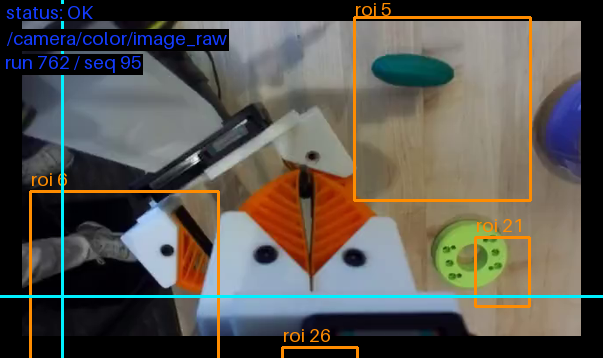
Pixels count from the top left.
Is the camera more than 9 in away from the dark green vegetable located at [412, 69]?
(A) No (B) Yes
(B) Yes
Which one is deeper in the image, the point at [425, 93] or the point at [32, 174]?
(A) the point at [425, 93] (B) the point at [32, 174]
(B) the point at [32, 174]
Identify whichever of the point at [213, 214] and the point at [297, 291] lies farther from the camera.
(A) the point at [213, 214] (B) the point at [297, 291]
(A) the point at [213, 214]
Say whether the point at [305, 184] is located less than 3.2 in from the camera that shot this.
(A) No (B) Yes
(A) No
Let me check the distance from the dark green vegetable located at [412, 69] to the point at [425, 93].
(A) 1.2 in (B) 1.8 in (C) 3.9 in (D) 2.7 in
(B) 1.8 in
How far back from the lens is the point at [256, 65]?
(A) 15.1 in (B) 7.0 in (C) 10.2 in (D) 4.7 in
(A) 15.1 in
